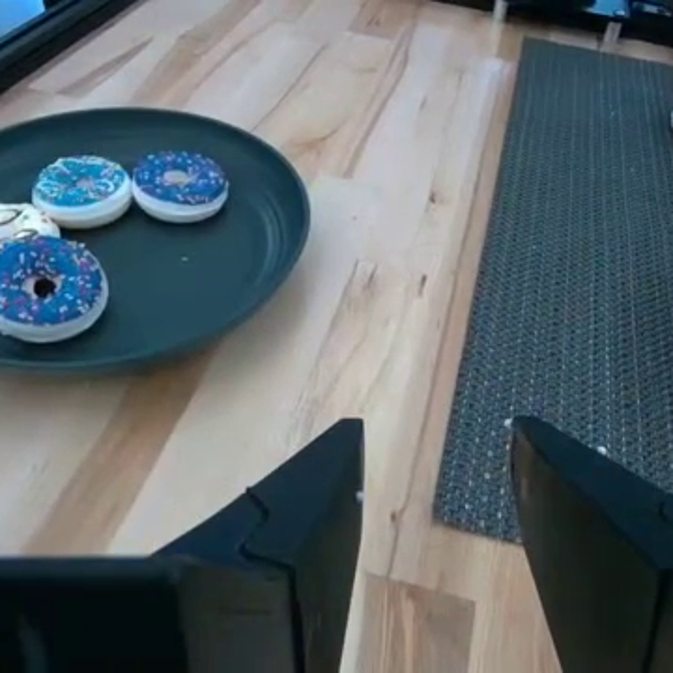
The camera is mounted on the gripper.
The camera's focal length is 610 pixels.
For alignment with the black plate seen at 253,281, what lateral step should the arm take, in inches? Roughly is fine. 3 inches left
